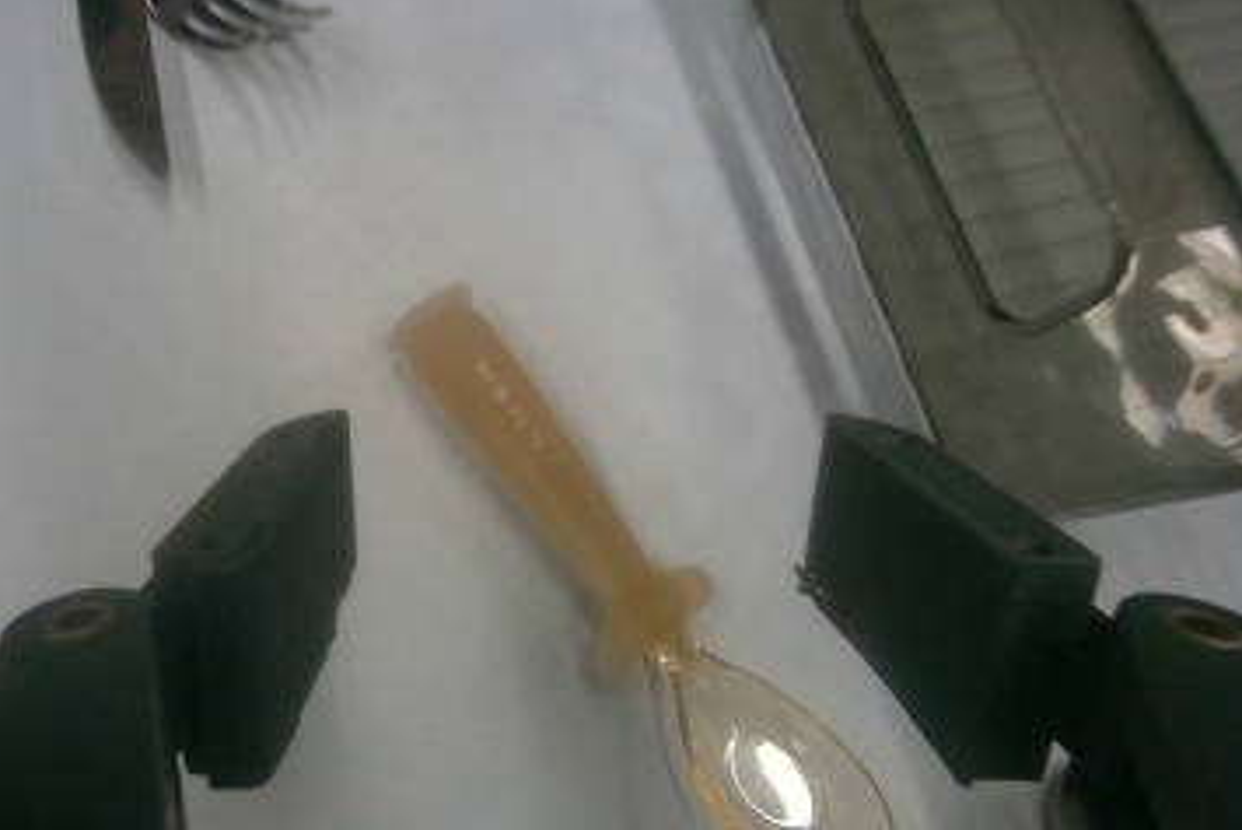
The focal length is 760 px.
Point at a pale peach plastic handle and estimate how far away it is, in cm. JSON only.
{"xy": [470, 372], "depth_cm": 15.1}
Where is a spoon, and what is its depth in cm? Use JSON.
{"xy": [774, 775], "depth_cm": 14.5}
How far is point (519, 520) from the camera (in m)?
0.16
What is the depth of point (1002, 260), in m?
0.14
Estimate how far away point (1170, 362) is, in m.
0.11
